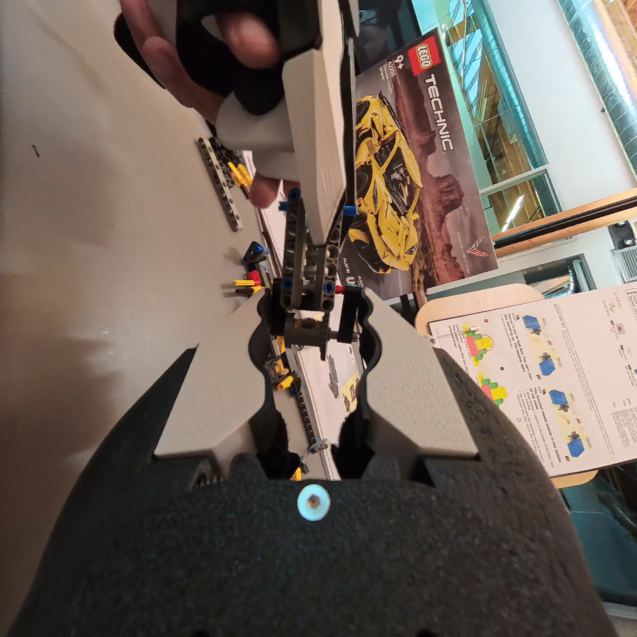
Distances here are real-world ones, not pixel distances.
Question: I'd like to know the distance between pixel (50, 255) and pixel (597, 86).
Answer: 417.6 centimetres

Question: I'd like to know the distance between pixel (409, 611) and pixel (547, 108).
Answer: 490.7 centimetres

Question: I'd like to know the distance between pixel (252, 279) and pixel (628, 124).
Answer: 377.5 centimetres

